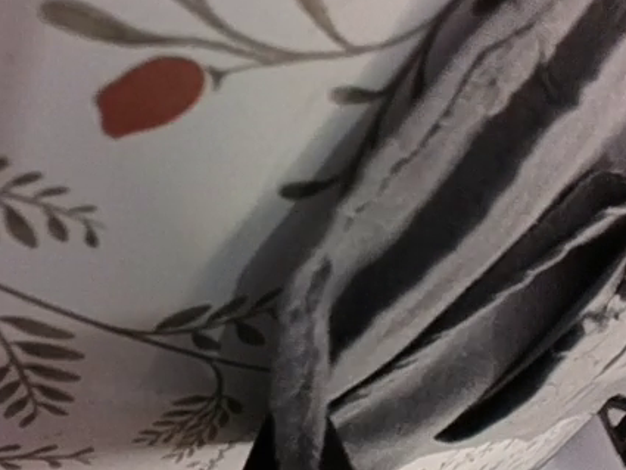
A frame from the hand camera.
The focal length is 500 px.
1. Across and up/down, how far is the grey garment at (533, 171) from where the TCP is pointing?
[a] left 38 mm, down 56 mm
[b] left 38 mm, up 56 mm
[c] right 38 mm, down 56 mm
[d] right 38 mm, up 56 mm
[d]
2. How far forward must the end effector still travel before its fingertips draw level with the grey garment at (533, 171)?
7 mm
